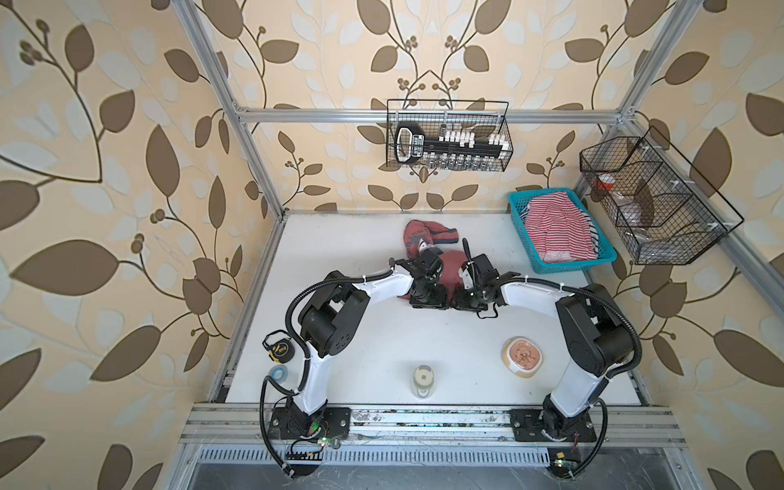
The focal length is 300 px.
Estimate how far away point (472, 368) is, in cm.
85.0
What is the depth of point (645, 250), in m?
0.657
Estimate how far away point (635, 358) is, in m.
0.460
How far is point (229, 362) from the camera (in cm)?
90.8
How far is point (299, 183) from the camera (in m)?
1.159
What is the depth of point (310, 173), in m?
1.118
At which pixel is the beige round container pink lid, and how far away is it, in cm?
(522, 356), 84.0 cm
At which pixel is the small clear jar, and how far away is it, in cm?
(423, 383), 72.5 cm
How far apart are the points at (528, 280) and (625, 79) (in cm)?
70.4
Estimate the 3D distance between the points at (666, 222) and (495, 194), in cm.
54.5
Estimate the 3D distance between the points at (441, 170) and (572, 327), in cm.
76.9
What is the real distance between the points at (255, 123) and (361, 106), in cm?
35.9
